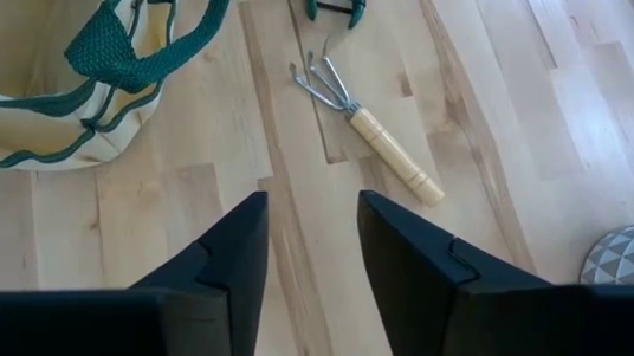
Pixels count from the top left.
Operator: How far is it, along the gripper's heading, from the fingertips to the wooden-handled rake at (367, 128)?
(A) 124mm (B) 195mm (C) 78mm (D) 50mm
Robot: B
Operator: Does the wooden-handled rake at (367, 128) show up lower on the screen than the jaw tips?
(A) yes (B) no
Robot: B
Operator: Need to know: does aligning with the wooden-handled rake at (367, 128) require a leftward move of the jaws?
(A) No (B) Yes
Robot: A
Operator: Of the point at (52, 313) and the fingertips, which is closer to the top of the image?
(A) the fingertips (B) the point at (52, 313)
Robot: A
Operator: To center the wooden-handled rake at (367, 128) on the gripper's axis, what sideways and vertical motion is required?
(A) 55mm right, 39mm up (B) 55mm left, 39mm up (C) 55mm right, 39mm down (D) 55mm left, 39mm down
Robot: C
